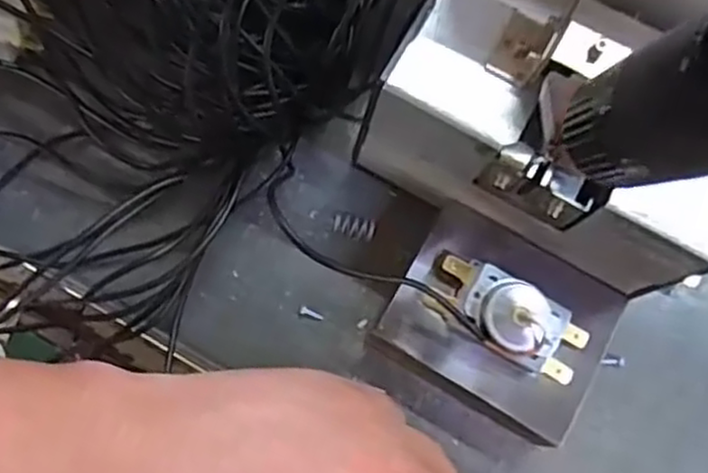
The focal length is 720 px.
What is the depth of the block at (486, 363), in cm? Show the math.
Endpoints: (407, 271), (593, 376)
Actual span: about 8.7 cm
Apparent span = sqrt((593 - 407)^2 + (376 - 271)^2) = 214 px
Depth = focal length * actual span / apparent span = 720 * 8.7 / 214 = 29.3 cm
